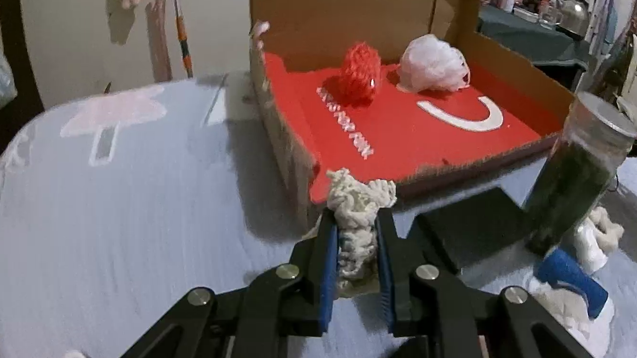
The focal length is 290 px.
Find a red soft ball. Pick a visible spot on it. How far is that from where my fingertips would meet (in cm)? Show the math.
Where the fingertips would meet: pixel (355, 218), depth ≈ 13.1 cm
Red soft ball: pixel (359, 75), depth ≈ 31.9 cm
Ahead = object depth - fingertip depth = 31.9 - 13.1 = 18.8 cm
Right of the fingertips ≈ 0.4 cm
Down from the fingertips ≈ -11.0 cm
Distance = √(ahead² + right² + down²) = √(18.8² + 0.4² + (-11.0)²) = 21.8 cm
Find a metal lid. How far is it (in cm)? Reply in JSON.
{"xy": [600, 109], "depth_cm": 14.4}
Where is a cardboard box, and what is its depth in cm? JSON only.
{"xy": [316, 17], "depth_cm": 35.9}
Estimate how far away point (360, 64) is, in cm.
32.6
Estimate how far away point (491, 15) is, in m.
0.994
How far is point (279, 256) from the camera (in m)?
0.179
